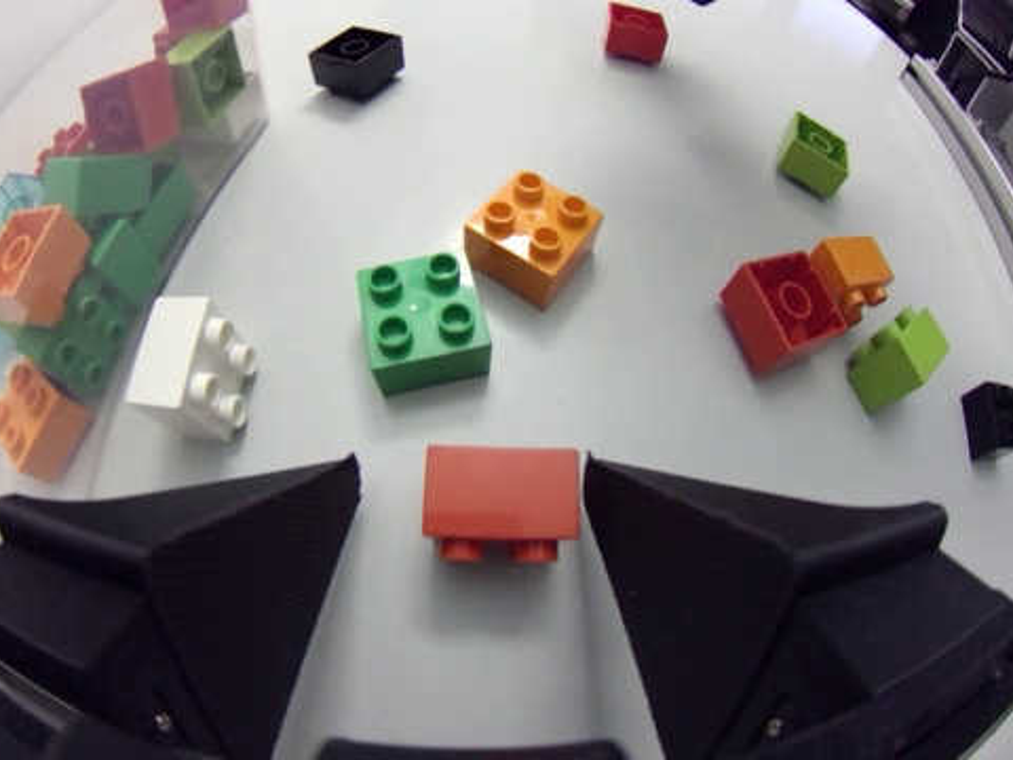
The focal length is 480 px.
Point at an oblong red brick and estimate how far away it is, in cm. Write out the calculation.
Position in the image: (501, 501)
Edges: (422, 502), (578, 507)
Span in pixels = √((578 - 422)² + (507 - 502)²) = 156 px
Real span ≈ 3.1 cm
Depth = focal length · real span / span in pixels = 480 · 3.1 / 156 = 9.5 cm
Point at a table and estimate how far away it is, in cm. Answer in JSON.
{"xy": [661, 127], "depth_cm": 19.0}
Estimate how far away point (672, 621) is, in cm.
6.3
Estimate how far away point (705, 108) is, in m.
0.20
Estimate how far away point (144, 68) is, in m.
0.10
